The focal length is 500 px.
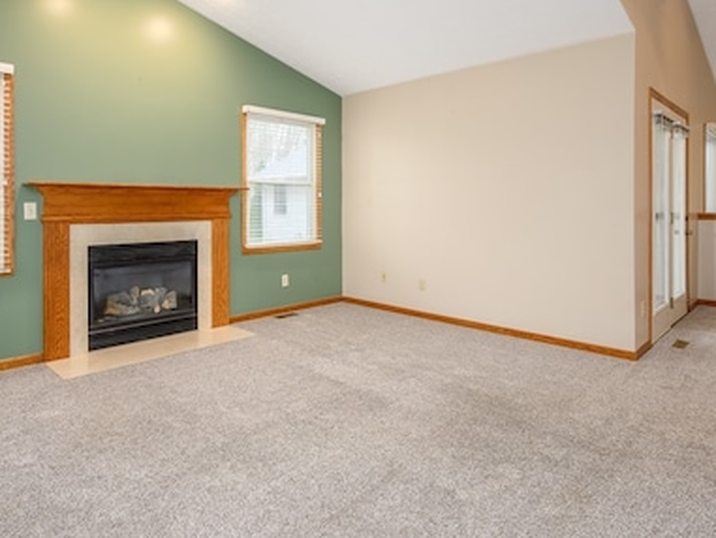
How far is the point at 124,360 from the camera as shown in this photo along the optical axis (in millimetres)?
3769

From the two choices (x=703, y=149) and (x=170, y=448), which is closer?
(x=170, y=448)

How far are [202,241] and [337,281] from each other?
6.04 feet

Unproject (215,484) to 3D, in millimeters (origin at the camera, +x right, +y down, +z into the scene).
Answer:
(-604, 887, 2176)

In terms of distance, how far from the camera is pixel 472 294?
4.75 m

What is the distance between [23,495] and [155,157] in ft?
9.37

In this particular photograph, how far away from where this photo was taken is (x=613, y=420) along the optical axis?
2855 millimetres

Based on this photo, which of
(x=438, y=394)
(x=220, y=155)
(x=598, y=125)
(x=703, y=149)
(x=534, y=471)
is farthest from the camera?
(x=703, y=149)

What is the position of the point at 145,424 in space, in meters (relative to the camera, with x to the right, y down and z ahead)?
(-1.14, 0.81, 2.72)

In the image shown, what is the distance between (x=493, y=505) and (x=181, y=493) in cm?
124

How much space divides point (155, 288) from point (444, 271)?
270 cm

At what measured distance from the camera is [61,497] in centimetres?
206

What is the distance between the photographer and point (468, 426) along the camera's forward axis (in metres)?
2.76

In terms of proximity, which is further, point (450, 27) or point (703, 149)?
point (703, 149)

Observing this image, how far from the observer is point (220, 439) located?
2.57 metres

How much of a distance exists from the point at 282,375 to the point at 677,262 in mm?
4204

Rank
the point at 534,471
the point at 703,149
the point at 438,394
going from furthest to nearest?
the point at 703,149, the point at 438,394, the point at 534,471

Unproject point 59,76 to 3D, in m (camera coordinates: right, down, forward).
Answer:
(-2.26, -1.46, 3.56)

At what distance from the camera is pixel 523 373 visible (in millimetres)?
3572

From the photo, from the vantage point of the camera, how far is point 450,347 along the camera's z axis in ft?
13.7

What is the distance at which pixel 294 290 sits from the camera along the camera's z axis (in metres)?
5.43

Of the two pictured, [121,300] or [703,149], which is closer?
[121,300]

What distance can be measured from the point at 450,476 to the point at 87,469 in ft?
5.21
